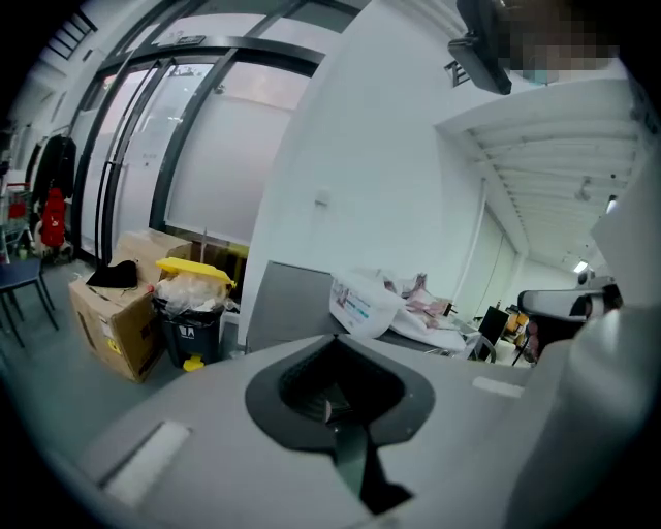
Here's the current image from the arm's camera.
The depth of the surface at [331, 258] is 43 inches.
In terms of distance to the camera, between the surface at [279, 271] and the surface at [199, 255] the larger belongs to the surface at [199, 255].
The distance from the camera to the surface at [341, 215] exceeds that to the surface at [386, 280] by 26 inches.
